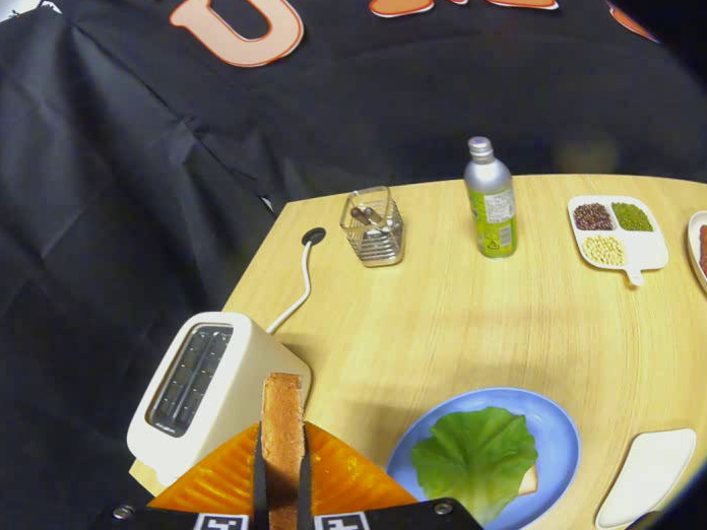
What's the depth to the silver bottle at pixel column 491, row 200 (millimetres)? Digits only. 388
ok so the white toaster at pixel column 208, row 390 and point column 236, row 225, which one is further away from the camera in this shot point column 236, row 225
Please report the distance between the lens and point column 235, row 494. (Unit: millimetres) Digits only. 71
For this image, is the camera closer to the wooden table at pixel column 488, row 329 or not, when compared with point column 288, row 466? no
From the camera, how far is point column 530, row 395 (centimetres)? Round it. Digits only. 29
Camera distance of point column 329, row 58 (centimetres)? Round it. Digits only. 58
